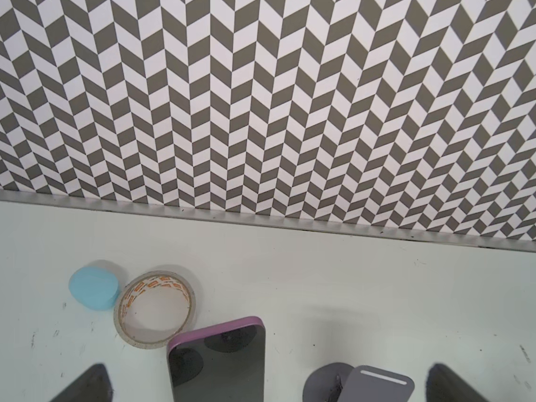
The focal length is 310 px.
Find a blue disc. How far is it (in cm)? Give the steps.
Position in the image: (94, 284)
Edge pixels: (71, 277), (117, 297)
Size in the image = √((117 − 71)² + (297 − 277)²) = 50 px
Real size ≈ 6.3 cm
Distance = focal length × real size / size in the image = 310 × 6.3 / 50 = 39.1 cm
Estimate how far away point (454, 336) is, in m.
0.424
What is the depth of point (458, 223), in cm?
53.3
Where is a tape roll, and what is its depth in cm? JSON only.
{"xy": [156, 307], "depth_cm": 39.7}
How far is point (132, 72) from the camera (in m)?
0.375
